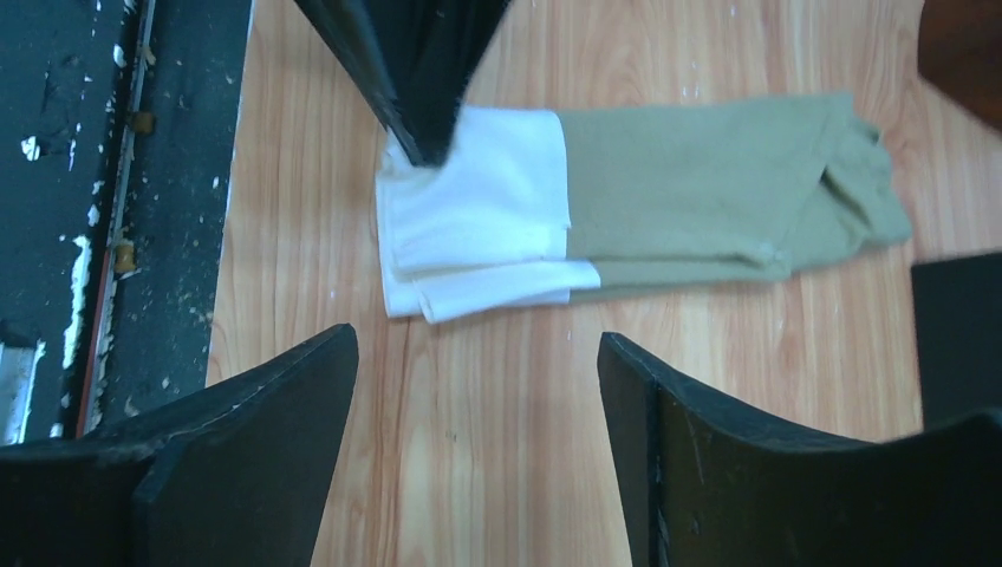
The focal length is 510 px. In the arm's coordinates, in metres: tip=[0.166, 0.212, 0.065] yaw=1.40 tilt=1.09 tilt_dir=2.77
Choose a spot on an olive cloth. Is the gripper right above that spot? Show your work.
Olive cloth: at (610, 203)
Going straight down, the gripper lands at: (433, 349)
Error right in the image ≈ 0.081 m
Error up in the image ≈ 0.067 m
Image right, in the arm's axes = (cos(yaw), sin(yaw)) = (cos(1.40), sin(1.40)) = (0.170, 0.985)
Image up, in the arm's axes = (-sin(yaw), cos(yaw)) = (-0.985, 0.170)
Move = error right · image right + error up · image up = 0.081 · (0.170, 0.985) + 0.067 · (-0.985, 0.170) = (-0.052, 0.091) m
New position = tip + move = (0.166, 0.212) + (-0.052, 0.091) = (0.114, 0.303) m
Distance to move = √((-0.052)² + 0.091²) = 0.105 m
Lined up (within 0.02 m)? 0.105 ≥ 0.02, so no
